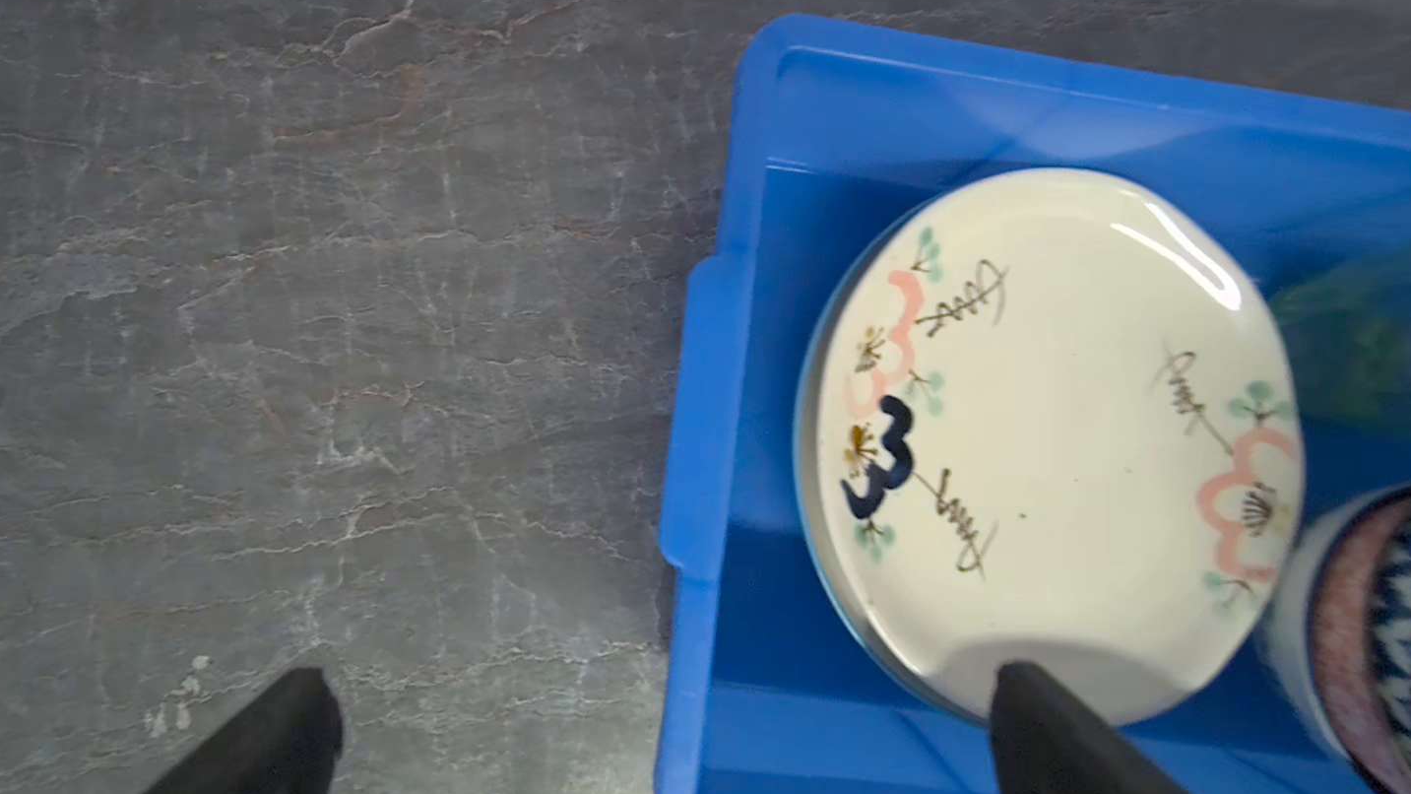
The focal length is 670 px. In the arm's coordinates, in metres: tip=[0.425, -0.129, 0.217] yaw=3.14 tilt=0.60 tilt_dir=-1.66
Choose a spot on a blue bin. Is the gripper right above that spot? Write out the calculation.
Blue bin: at (817, 777)
Spot straight below the gripper: (615, 520)
Error right in the image ≈ 0.067 m
Error up in the image ≈ -0.072 m
Image right, in the arm's axes = (cos(yaw), sin(yaw)) = (cos(3.14), sin(3.14)) = (-1.000, 0.002)
Image up, in the arm's axes = (-sin(yaw), cos(yaw)) = (-0.002, -1.000)
Move = error right * image right + error up * image up = 0.067 * (-1.000, 0.002) + (-0.072) * (-0.002, -1.000) = (-0.067, 0.072) m
New position = tip + move = (0.425, -0.129) + (-0.067, 0.072) = (0.358, -0.057) m
Distance to move = sqrt((-0.067)^2 + 0.072^2) = 0.098 m
Lined up (within 0.02 m)? 0.098 >= 0.02, so no
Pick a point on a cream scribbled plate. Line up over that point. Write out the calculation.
Cream scribbled plate: at (1054, 470)
Spot straight below the gripper: (615, 520)
Error right in the image ≈ 0.177 m
Error up in the image ≈ 0.020 m
Image right, in the arm's axes = (cos(yaw), sin(yaw)) = (cos(3.14), sin(3.14)) = (-1.000, 0.002)
Image up, in the arm's axes = (-sin(yaw), cos(yaw)) = (-0.002, -1.000)
Move = error right * image right + error up * image up = 0.177 * (-1.000, 0.002) + 0.020 * (-0.002, -1.000) = (-0.177, -0.020) m
New position = tip + move = (0.425, -0.129) + (-0.177, -0.020) = (0.248, -0.149) m
Distance to move = sqrt((-0.177)^2 + (-0.020)^2) = 0.178 m
Lined up to begin with (within 0.02 m)? 0.178 >= 0.02, so no
